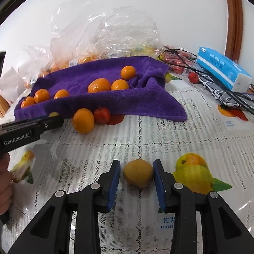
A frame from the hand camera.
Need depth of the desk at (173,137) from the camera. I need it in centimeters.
14.5 cm
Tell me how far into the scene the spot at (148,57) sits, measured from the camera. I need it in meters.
0.278 m
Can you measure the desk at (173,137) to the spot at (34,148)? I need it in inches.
8.6 in
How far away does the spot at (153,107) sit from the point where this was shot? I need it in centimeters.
16.7 cm
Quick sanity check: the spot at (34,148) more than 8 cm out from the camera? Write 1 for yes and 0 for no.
1
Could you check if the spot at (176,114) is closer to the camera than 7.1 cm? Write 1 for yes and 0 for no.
0
